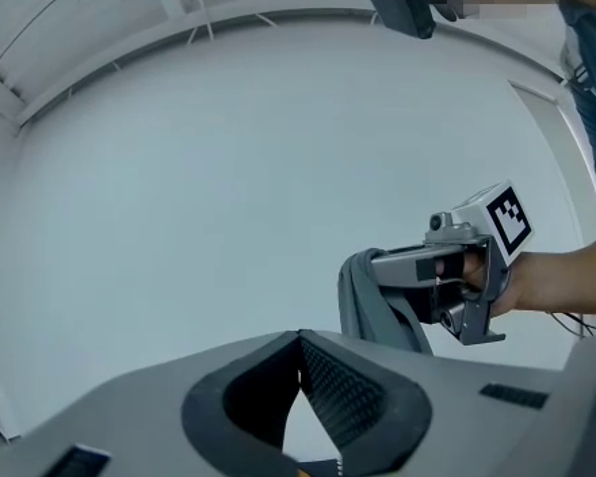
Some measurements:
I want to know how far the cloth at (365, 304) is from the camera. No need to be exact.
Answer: 179 millimetres
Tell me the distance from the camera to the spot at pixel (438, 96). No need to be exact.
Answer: 755 millimetres
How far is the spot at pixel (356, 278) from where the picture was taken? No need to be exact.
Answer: 194 millimetres
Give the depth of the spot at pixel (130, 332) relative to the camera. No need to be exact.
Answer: 571 millimetres
